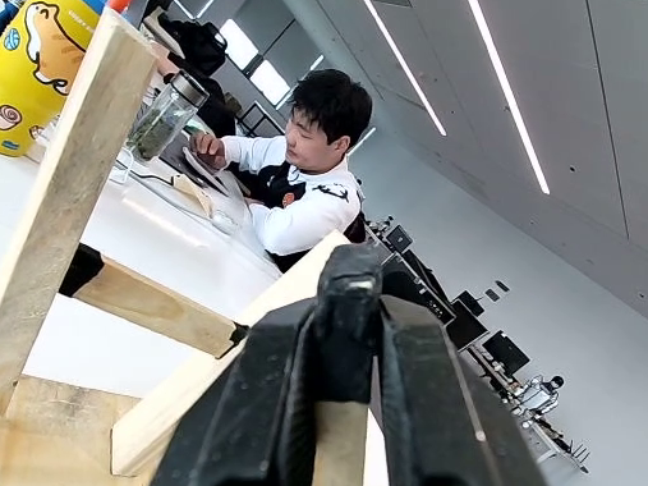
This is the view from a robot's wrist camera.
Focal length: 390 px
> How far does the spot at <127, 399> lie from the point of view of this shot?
About 29.4cm from the camera.
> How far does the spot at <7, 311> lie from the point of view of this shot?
About 17.2cm from the camera.
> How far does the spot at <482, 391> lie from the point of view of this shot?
About 5.8cm from the camera.
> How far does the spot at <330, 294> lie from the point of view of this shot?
About 7.7cm from the camera.
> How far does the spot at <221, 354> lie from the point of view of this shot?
About 25.8cm from the camera.
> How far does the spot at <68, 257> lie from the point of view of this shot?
About 17.7cm from the camera.
